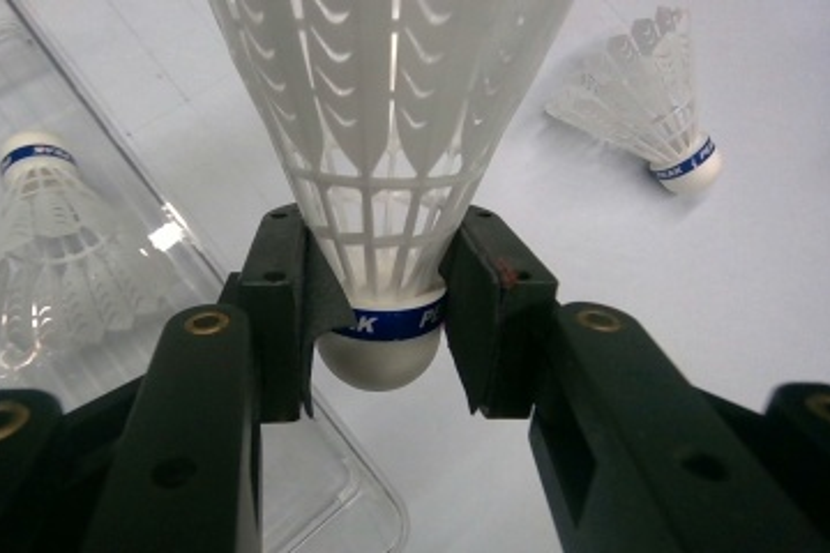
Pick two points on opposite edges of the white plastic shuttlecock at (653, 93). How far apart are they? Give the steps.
Real size ≈ 7.1 cm
Edge pixels: (605, 49), (716, 149)
Size in pixels = √((716 - 605)² + (149 - 49)²) = 149 px
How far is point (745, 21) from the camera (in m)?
0.273
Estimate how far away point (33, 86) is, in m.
0.215
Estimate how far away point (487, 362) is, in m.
0.085
